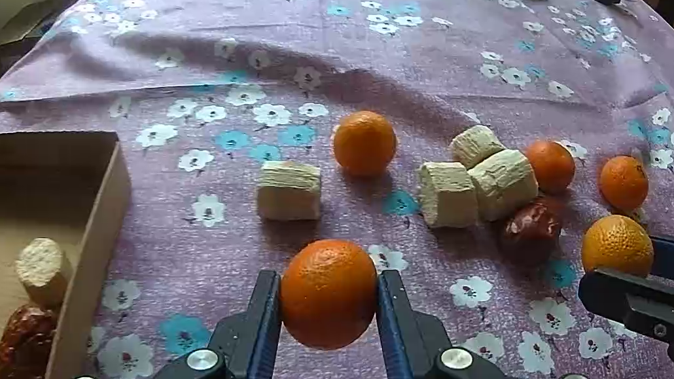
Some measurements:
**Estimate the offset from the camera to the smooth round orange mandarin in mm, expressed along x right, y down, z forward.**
(0, 32, 107)

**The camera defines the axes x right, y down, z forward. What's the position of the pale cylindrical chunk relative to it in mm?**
(-138, 45, 154)

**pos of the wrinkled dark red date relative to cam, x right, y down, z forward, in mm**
(-127, 72, 121)

